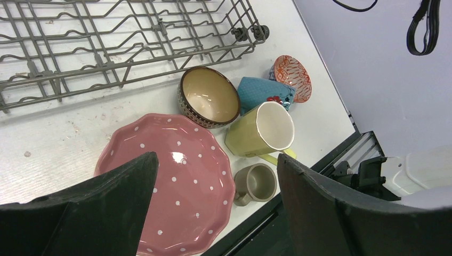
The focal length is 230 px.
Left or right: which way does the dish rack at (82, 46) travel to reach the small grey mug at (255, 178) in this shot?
right
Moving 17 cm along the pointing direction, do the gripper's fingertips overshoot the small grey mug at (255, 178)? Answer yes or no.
yes
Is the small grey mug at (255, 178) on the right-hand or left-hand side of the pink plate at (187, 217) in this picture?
right
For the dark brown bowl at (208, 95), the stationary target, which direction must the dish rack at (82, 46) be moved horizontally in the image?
right
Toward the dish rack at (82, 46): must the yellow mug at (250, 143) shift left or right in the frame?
left
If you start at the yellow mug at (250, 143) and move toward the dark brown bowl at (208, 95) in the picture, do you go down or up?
up
